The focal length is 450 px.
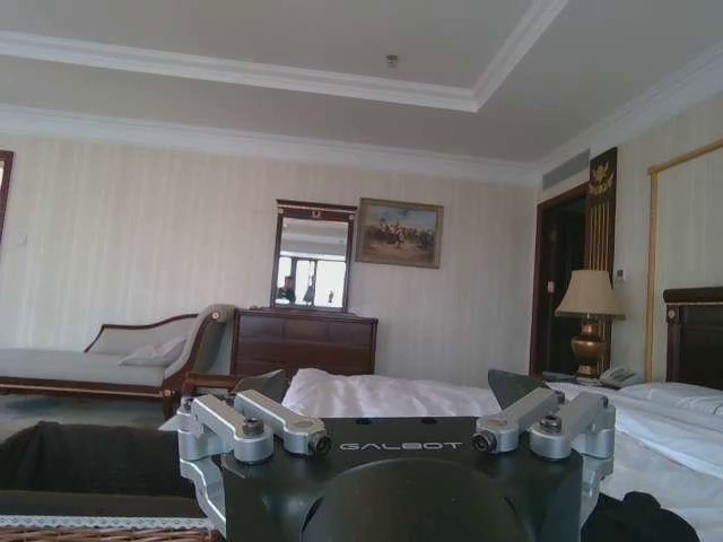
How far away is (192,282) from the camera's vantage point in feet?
12.820

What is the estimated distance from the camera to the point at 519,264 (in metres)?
4.253

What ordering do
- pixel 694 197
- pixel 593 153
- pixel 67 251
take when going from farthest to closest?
pixel 67 251, pixel 593 153, pixel 694 197

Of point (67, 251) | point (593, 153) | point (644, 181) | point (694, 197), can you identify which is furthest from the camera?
point (67, 251)

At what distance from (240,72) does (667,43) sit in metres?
2.590

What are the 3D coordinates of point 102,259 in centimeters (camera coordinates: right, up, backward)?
(-226.7, 14.7, -383.5)

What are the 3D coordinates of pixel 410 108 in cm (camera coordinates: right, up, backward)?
(35.1, 125.6, -333.9)

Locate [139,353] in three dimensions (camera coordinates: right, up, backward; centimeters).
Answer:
(-164.4, -57.2, -324.6)

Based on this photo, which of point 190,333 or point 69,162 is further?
point 69,162

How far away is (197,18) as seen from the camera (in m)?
2.603

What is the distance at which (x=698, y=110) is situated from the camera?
98.81 inches

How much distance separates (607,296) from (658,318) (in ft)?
1.006

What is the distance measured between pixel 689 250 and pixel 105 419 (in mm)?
3861

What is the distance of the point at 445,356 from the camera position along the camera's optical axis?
4115 mm

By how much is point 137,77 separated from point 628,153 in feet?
11.384

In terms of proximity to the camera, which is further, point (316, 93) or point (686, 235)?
point (316, 93)

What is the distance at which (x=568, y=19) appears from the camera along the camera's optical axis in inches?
88.85

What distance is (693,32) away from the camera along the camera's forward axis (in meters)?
2.292

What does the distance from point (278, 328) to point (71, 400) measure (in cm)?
175.1

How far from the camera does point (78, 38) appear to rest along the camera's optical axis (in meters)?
2.893

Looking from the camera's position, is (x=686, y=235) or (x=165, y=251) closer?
(x=686, y=235)

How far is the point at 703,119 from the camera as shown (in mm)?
2469

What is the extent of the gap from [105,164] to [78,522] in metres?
4.010
